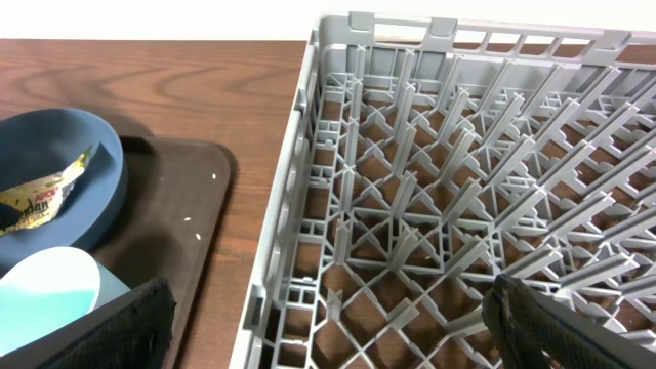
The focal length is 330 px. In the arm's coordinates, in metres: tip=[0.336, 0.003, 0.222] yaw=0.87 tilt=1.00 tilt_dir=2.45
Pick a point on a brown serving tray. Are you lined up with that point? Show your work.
Brown serving tray: at (156, 244)
Where the gripper would land if lowered vertically: (330, 367)
Offset right in the picture ≈ -0.181 m
Offset up in the picture ≈ 0.110 m
Picture right, in the arm's axes = (cos(yaw), sin(yaw)) = (cos(0.87), sin(0.87)) = (0.645, 0.764)
Picture up, in the arm's axes = (-sin(yaw), cos(yaw)) = (-0.764, 0.645)
Move = offset right × picture right + offset up × picture up = -0.181 × (0.645, 0.764) + 0.110 × (-0.764, 0.645) = (-0.201, -0.067) m
Goal = tip + move = (0.336, 0.003) + (-0.201, -0.067) = (0.135, -0.064) m
Length of the move = √((-0.201)² + (-0.067)²) = 0.212 m
Lined up (within 0.02 m)? 0.212 ≥ 0.02, so no
